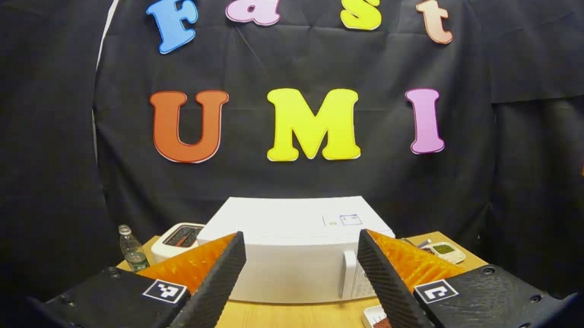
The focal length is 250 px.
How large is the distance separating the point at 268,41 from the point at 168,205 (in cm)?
78.9

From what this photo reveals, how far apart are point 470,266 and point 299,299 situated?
497 millimetres

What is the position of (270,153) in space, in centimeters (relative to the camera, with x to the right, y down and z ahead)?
(-7.5, -3.9, 84.1)

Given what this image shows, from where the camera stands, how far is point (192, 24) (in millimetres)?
745

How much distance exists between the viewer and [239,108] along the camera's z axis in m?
0.815

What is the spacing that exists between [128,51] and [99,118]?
1.051ft

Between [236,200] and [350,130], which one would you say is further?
[350,130]

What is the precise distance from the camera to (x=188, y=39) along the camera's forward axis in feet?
2.478

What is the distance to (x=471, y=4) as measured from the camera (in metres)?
0.734

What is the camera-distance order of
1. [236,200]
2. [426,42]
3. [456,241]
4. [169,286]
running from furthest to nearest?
[456,241]
[426,42]
[236,200]
[169,286]

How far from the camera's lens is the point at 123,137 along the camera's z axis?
2.417ft

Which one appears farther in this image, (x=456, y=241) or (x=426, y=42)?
(x=456, y=241)

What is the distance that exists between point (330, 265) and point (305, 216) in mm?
155

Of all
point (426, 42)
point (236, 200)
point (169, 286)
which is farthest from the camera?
point (426, 42)

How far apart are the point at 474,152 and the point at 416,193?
0.343m

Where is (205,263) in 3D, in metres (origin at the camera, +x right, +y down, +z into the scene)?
(-0.046, 0.061, 0.114)

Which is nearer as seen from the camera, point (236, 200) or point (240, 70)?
point (236, 200)

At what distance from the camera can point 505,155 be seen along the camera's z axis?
76.0 cm

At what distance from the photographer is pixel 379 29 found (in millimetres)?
794

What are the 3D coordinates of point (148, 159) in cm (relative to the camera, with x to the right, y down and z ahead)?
(-52.3, 0.4, 78.1)

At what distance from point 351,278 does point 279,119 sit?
0.609 metres

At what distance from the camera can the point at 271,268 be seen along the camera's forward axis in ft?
1.490

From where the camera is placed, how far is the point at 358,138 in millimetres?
845
